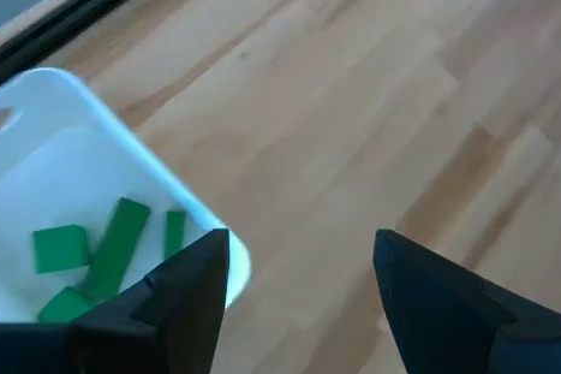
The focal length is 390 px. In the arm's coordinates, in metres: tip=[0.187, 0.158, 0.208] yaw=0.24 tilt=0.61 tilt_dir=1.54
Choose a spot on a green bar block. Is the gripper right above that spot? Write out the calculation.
Green bar block: at (175, 215)
Where the gripper would land: (248, 263)
Offset right in the image ≈ -0.051 m
Offset up in the image ≈ 0.039 m
Image right, in the arm's axes = (cos(yaw), sin(yaw)) = (cos(0.24), sin(0.24)) = (0.971, 0.238)
Image up, in the arm's axes = (-sin(yaw), cos(yaw)) = (-0.238, 0.971)
Move = offset right × image right + offset up × image up = -0.051 × (0.971, 0.238) + 0.039 × (-0.238, 0.971) = (-0.059, 0.026) m
New position = tip + move = (0.187, 0.158) + (-0.059, 0.026) = (0.128, 0.184) m
Length of the move = √((-0.059)² + 0.026²) = 0.064 m
Lined up (within 0.02 m)? 0.064 ≥ 0.02, so no
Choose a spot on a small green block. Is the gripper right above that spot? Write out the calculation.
Small green block: at (69, 304)
Where the gripper would land: (248, 263)
Offset right in the image ≈ -0.121 m
Offset up in the image ≈ -0.027 m
Image right, in the arm's axes = (cos(yaw), sin(yaw)) = (cos(0.24), sin(0.24)) = (0.971, 0.238)
Image up, in the arm's axes = (-sin(yaw), cos(yaw)) = (-0.238, 0.971)
Move = offset right × image right + offset up × image up = -0.121 × (0.971, 0.238) + (-0.027) × (-0.238, 0.971) = (-0.111, -0.055) m
New position = tip + move = (0.187, 0.158) + (-0.111, -0.055) = (0.076, 0.103) m
Length of the move = √((-0.111)² + (-0.055)²) = 0.124 m
Lined up (within 0.02 m)? 0.124 ≥ 0.02, so no
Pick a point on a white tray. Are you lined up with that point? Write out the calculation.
White tray: at (45, 177)
Where the gripper would land: (248, 263)
Offset right in the image ≈ -0.155 m
Offset up in the image ≈ 0.069 m
Image right, in the arm's axes = (cos(yaw), sin(yaw)) = (cos(0.24), sin(0.24)) = (0.971, 0.238)
Image up, in the arm's axes = (-sin(yaw), cos(yaw)) = (-0.238, 0.971)
Move = offset right × image right + offset up × image up = -0.155 × (0.971, 0.238) + 0.069 × (-0.238, 0.971) = (-0.167, 0.030) m
New position = tip + move = (0.187, 0.158) + (-0.167, 0.030) = (0.020, 0.188) m
Length of the move = √((-0.167)² + 0.030²) = 0.170 m
Lined up (within 0.02 m)? 0.170 ≥ 0.02, so no
